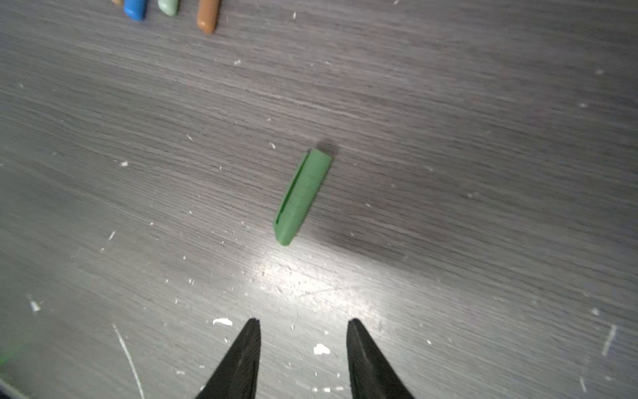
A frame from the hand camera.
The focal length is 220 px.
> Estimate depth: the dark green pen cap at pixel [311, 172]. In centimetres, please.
Maybe 13.0 centimetres.
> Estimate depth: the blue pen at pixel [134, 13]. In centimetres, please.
Maybe 14.6 centimetres.
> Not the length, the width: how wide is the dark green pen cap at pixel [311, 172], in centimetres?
Roughly 1.7 centimetres.
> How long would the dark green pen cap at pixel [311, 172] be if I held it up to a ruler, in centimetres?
Around 5.9 centimetres long.
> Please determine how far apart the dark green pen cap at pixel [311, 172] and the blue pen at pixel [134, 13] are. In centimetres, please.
Around 15.3 centimetres, point to point.
